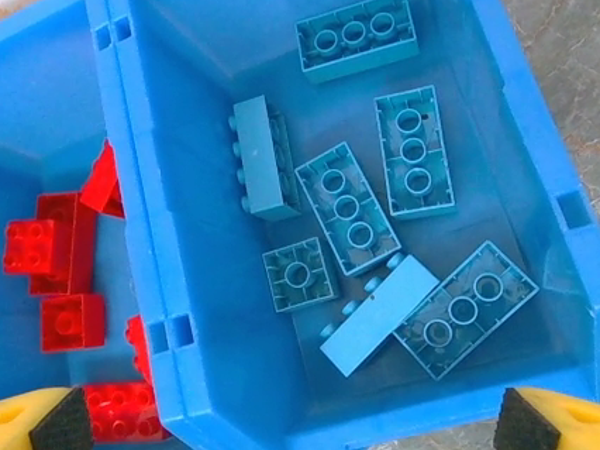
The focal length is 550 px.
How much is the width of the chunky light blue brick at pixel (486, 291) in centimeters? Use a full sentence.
From the image, the width of the chunky light blue brick at pixel (486, 291) is estimated at 3.1 cm.

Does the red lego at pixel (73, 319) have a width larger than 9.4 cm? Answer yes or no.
no

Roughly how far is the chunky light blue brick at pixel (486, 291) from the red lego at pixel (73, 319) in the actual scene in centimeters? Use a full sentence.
The distance separating the chunky light blue brick at pixel (486, 291) and the red lego at pixel (73, 319) is roughly 23.2 cm.

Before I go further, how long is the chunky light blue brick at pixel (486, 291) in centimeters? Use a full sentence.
The longest measurement of the chunky light blue brick at pixel (486, 291) is around 6.2 cm.

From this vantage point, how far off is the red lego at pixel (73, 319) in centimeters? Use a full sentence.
The camera's distance to the red lego at pixel (73, 319) comes out to 32.5 cm.

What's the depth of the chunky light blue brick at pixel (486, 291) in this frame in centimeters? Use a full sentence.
Measured from the camera, the chunky light blue brick at pixel (486, 291) is 25.7 cm away.

